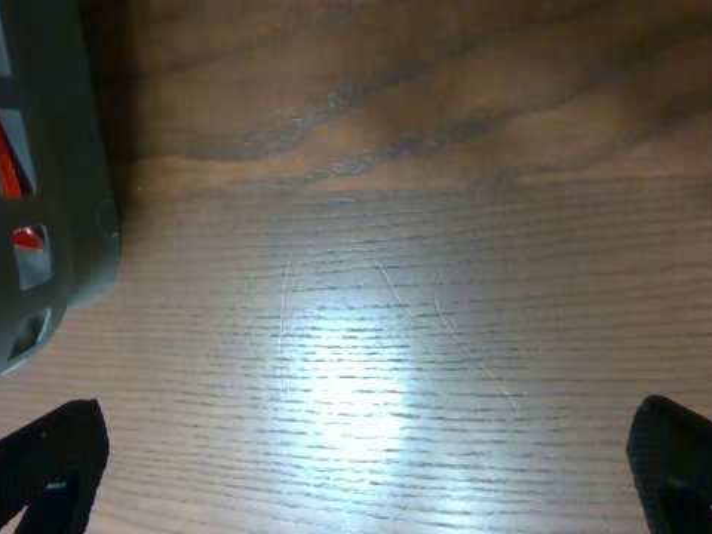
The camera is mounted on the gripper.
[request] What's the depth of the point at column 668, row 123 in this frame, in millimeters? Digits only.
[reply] 143
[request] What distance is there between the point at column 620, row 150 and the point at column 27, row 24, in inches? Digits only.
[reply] 7.6
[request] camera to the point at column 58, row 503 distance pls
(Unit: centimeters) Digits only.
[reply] 8.4
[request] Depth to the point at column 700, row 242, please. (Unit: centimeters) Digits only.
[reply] 14.8
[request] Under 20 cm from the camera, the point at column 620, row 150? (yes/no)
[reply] Yes.
